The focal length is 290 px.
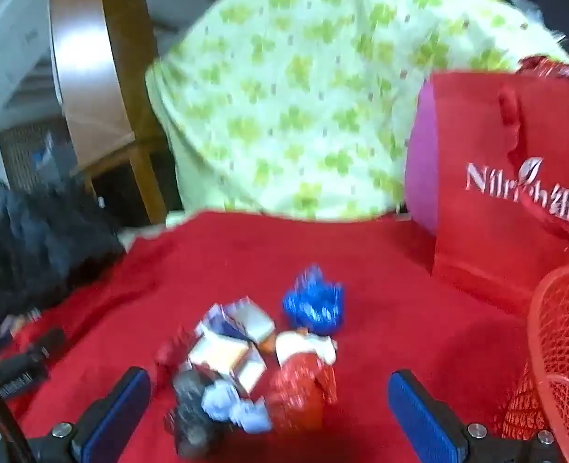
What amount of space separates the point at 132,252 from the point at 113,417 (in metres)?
0.839

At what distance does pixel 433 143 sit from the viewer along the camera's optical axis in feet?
1.671

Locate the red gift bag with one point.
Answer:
[532, 180]

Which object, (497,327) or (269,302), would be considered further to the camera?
(269,302)

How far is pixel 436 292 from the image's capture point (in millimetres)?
395

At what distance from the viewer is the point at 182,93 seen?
1.035m

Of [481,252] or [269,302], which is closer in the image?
[481,252]

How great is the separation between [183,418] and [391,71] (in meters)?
0.914

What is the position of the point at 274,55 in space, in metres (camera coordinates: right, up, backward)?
(-0.026, 0.680, -0.938)

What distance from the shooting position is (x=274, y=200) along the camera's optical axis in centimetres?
93.2

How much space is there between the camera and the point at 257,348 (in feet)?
1.130

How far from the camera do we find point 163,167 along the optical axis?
1.116m

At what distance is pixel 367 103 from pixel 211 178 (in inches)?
26.30

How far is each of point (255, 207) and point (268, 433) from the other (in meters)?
0.796

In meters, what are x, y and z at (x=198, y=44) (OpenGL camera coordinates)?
(-0.337, 0.812, -0.983)

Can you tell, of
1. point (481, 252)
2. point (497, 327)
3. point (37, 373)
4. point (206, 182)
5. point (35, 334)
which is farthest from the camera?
point (206, 182)

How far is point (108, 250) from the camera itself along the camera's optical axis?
2.444 ft

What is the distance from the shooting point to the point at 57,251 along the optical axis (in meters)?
0.557
